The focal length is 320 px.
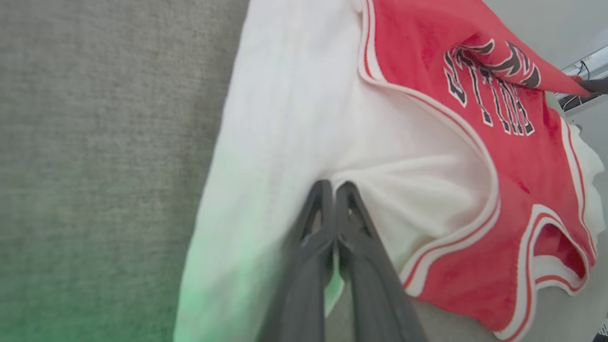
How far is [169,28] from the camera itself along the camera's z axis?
0.344ft

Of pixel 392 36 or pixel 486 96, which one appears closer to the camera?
pixel 392 36

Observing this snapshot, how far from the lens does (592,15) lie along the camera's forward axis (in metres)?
0.87

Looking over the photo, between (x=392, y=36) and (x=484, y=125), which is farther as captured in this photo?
(x=484, y=125)

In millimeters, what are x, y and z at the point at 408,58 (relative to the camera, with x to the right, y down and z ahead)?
(55, -59, 161)

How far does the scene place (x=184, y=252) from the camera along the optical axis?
0.09 m

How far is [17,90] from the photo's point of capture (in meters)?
0.08

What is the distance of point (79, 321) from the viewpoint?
0.253ft

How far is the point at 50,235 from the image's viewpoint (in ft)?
0.25

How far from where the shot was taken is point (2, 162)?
0.07 meters

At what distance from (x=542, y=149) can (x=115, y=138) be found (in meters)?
0.32

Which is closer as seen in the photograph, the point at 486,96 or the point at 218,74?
the point at 218,74

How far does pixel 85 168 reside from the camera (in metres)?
0.08

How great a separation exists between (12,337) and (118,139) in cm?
4.7

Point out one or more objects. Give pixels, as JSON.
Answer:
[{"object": "white sleeve", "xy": [310, 110]}]

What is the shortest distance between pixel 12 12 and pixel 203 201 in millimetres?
69

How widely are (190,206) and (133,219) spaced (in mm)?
14

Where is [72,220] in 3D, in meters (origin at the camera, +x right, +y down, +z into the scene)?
(-0.054, 0.011, 0.080)
